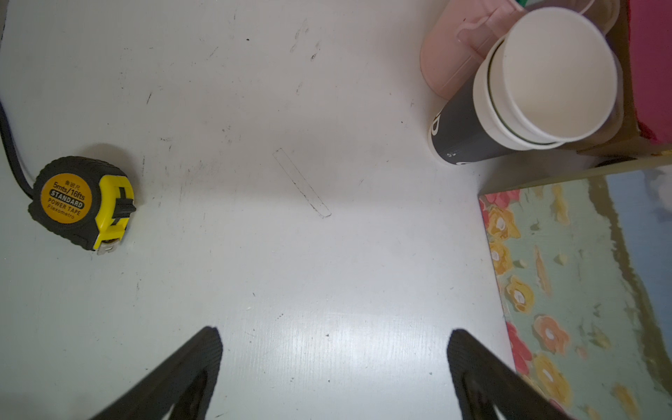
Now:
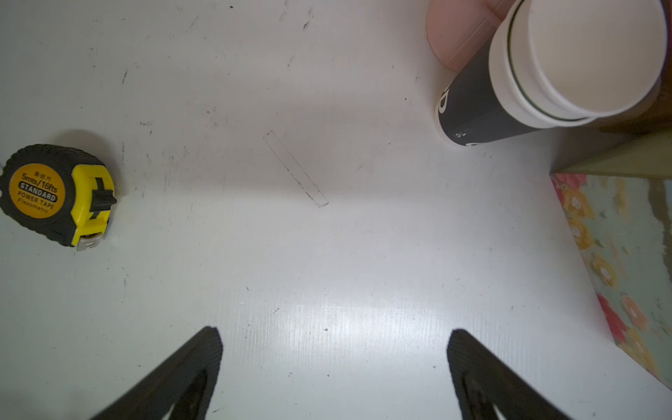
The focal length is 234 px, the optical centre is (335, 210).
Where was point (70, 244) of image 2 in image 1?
[92, 248]
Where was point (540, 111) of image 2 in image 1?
[516, 136]
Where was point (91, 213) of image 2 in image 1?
[113, 220]
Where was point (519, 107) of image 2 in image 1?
[499, 132]
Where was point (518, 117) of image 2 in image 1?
[499, 141]
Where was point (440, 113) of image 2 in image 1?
[433, 136]
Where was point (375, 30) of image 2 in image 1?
[375, 62]
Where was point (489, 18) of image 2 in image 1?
[473, 56]
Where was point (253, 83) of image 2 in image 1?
[265, 105]
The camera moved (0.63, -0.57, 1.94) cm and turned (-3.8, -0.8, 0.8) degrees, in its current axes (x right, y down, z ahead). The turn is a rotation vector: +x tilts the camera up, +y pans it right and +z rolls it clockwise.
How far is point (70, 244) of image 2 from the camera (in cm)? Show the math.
In image 1: (92, 248)
Lens distortion: small
With the camera's turn undone = (92, 248) rotated by (3.8, 0.8, -0.8) degrees = (101, 235)
Shift in x = 101 - 70 = 31 px
Pixels from centre = 101 - 335 = -234 px
Depth = (focal length · move right - pixels from centre · move ahead) / shift = (234 · 0.63 - (-234) · 1.94) / 31 = (147.42 - (-453.96)) / 31 = 601.38 / 31 = 19.4 cm
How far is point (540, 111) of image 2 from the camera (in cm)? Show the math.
In image 1: (516, 136)
Lens distortion: small
With the camera's turn undone = (516, 136) rotated by (3.8, 0.8, -0.8) degrees = (525, 115)
Shift in x = 525 - 540 = -15 px
Pixels from centre = 525 - 335 = 190 px
Depth = (focal length · move right - pixels from centre · move ahead) / shift = (234 · 0.63 - 190 · 1.94) / (-15) = (147.42 - 368.6) / (-15) = -221.18 / (-15) = 14.7 cm
